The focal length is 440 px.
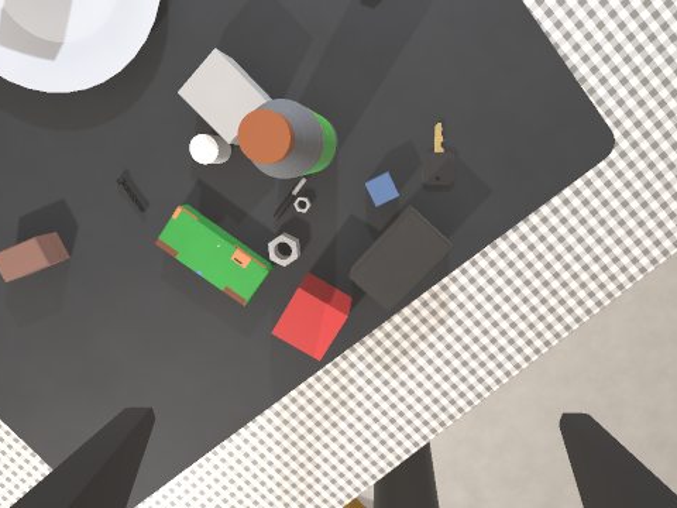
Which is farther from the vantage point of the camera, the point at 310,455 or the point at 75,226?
the point at 310,455

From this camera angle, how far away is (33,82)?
1.272 feet

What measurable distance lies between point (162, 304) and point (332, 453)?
231mm

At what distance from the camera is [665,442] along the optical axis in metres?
1.20

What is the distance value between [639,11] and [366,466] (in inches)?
19.03

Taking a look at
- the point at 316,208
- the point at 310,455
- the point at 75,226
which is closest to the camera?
the point at 316,208

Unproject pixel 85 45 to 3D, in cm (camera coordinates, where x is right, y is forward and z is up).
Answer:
(-21.5, 38.7, 17.7)

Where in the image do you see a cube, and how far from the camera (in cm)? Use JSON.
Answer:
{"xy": [381, 189], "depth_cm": 37.0}

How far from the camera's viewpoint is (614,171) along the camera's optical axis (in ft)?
1.20

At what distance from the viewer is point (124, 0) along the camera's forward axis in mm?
374

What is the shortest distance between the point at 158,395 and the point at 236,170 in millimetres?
249

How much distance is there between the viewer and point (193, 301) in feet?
1.43

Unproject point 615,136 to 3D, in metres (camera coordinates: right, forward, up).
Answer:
(0.237, 0.360, 0.100)

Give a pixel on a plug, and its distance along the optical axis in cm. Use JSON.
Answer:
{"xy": [288, 201], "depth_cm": 39.5}

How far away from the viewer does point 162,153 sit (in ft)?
1.33

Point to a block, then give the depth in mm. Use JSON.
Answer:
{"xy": [399, 258], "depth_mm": 365}

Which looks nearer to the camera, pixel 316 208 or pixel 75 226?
pixel 316 208

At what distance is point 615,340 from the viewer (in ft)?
3.77

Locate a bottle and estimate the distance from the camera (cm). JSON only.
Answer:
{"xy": [278, 138], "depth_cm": 24.7}

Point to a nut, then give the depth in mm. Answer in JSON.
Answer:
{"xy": [278, 256], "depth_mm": 407}

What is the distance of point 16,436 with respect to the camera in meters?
0.49

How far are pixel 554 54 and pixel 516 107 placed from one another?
50 millimetres
